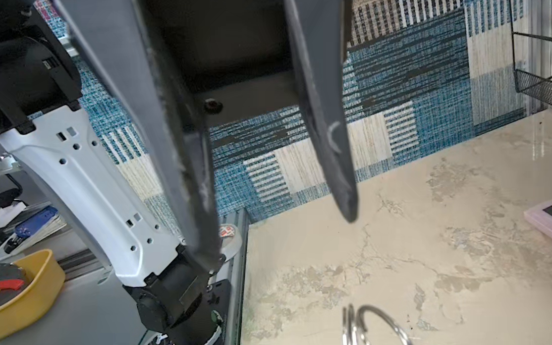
Does the spot at pixel [20, 245] fall at a range of less than 40 centimetres from the camera? True or false?

False

Which has the larger distance to the camera, the spot at pixel [302, 158] or the spot at pixel [463, 159]?

spot at pixel [302, 158]

Distance of the spot at pixel [448, 261] from the lens, in centimetres? Roughly is fine. Just the number.

45

How much further from the lens than the spot at pixel [407, 29] is the spot at pixel [97, 272], in centimetres? Roughly is fine. Just the number.

18

